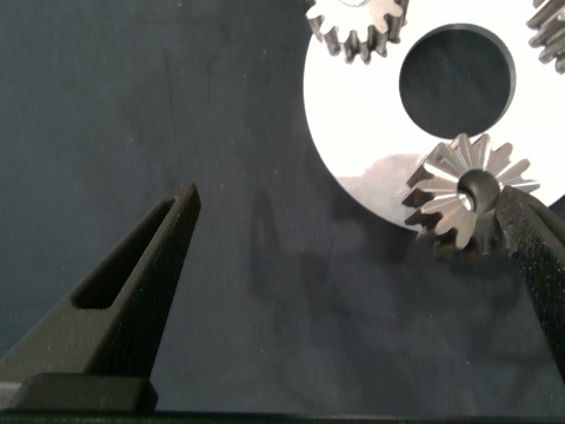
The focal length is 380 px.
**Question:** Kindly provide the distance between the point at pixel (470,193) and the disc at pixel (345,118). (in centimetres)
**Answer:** 7.0 centimetres.

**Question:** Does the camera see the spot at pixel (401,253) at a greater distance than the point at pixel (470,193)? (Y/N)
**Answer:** Y.

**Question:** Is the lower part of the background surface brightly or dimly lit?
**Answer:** Dimly lit

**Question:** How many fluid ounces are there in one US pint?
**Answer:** 16 US fluid ounces

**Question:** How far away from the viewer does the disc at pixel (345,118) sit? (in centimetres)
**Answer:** 17.5 centimetres.

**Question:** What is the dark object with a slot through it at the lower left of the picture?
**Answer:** A gripper finger

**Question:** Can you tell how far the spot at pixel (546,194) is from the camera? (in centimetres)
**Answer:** 15.5 centimetres.

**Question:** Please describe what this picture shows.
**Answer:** Two dark gripper fingers reach over a dark surface, with the right one close to a toothed metal gear on a pale round plate that has a hole in it and other gears around it.

